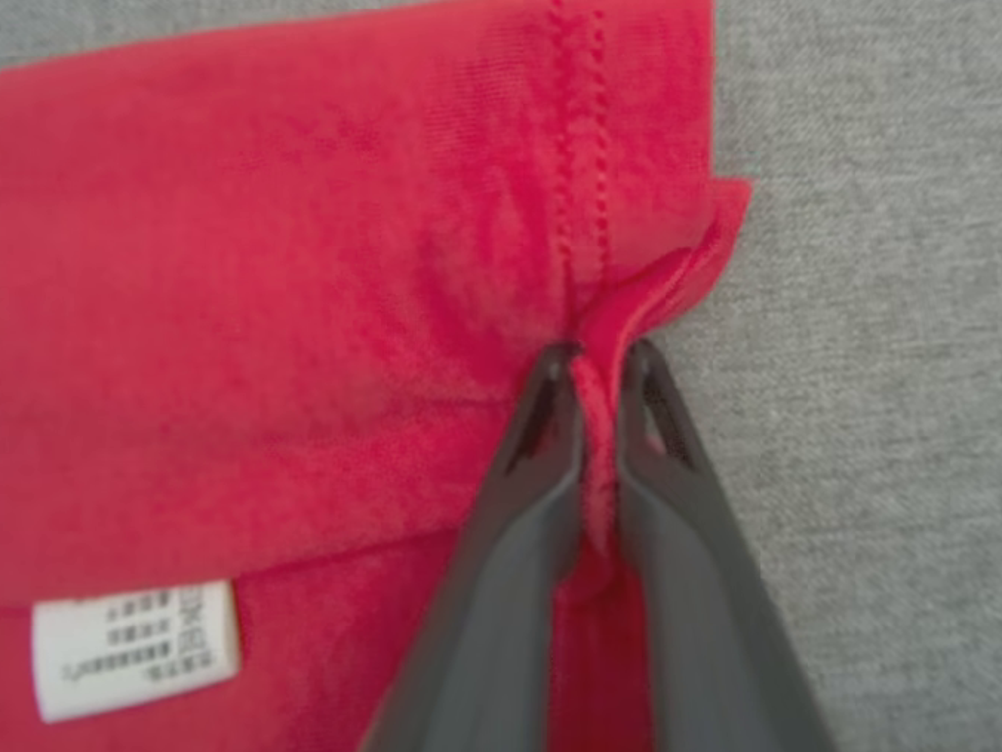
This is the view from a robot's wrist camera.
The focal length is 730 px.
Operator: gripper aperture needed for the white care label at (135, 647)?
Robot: About 1.3 centimetres.
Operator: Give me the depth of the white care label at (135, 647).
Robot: About 8.9 centimetres.
